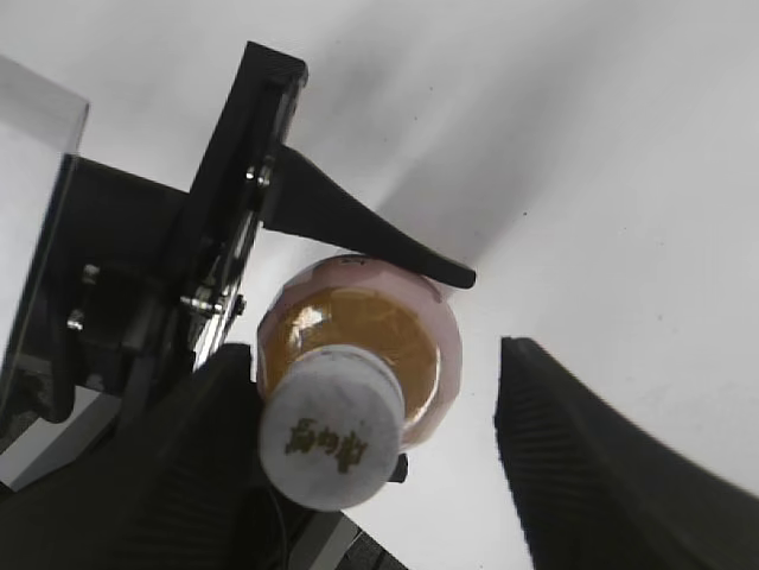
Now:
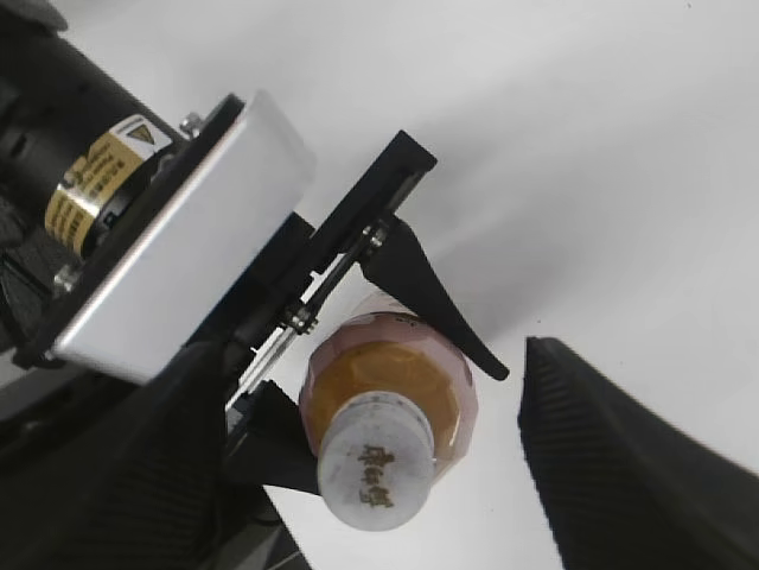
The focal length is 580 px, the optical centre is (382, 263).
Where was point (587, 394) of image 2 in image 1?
on the gripper
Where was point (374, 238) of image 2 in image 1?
[260, 178]
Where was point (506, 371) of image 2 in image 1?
[473, 274]
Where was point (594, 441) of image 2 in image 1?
on the gripper
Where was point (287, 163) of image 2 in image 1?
[23, 119]
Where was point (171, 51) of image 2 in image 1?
[40, 54]
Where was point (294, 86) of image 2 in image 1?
[178, 43]
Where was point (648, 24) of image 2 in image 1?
out of view
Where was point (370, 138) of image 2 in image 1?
hidden
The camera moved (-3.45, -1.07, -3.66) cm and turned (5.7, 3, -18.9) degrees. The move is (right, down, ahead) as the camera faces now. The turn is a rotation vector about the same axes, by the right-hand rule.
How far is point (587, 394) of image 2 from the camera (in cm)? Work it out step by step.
Match in image 1: it moves with the camera, so can't triangulate
Estimated depth ≈ 9.3 cm
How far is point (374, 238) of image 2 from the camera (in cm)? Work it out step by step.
Match in image 1: (260, 178)
Lens distortion: small
Without the rotation = (260, 178) rotated by (-5.7, -3, 18.9) degrees = (255, 195)
Shift in x = 255 - 374 = -119 px
Pixels from centre = 255 - 382 = -127 px
Depth = (focal length * move right - pixels from centre * move ahead) / shift = (580 * (-3.45) - (-127) * (-3.66)) / (-119) = (-2001 - 464.82) / (-119) = -2465.82 / (-119) = 20.7 cm
